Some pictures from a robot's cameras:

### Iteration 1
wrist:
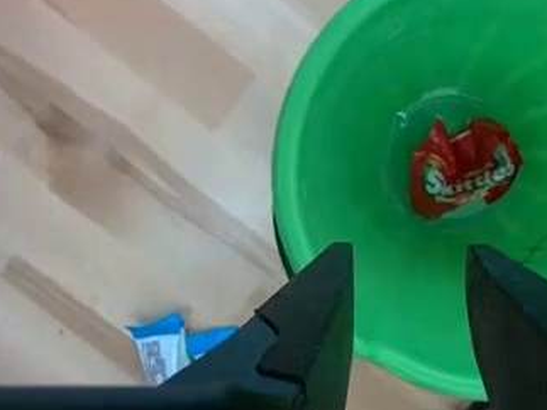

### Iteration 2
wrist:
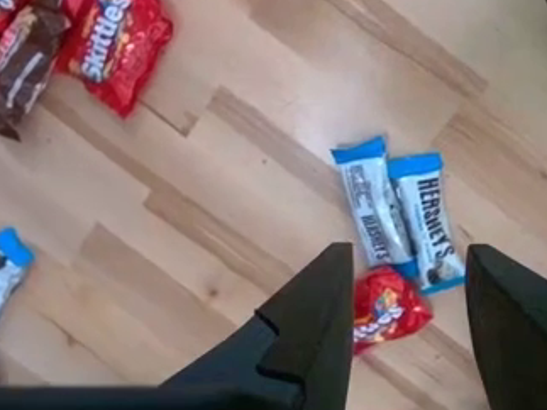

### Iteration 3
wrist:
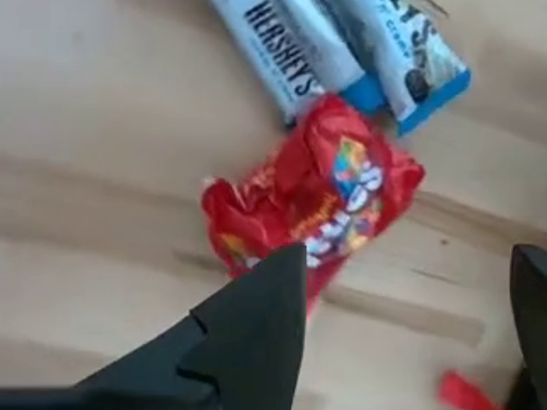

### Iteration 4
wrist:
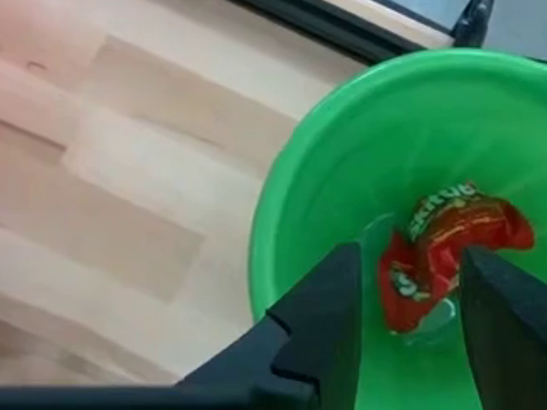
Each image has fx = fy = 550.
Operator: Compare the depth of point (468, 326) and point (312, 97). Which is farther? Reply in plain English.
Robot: The more distant is point (312, 97).
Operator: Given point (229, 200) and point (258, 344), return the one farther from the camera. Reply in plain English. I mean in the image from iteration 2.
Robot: The farther one is point (229, 200).
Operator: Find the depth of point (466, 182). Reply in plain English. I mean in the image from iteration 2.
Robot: Estimated at 0.329 m.
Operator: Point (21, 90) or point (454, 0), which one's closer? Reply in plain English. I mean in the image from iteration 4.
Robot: That's point (21, 90).
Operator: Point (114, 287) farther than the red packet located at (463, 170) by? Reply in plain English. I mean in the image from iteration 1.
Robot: Close to 0.063 m.
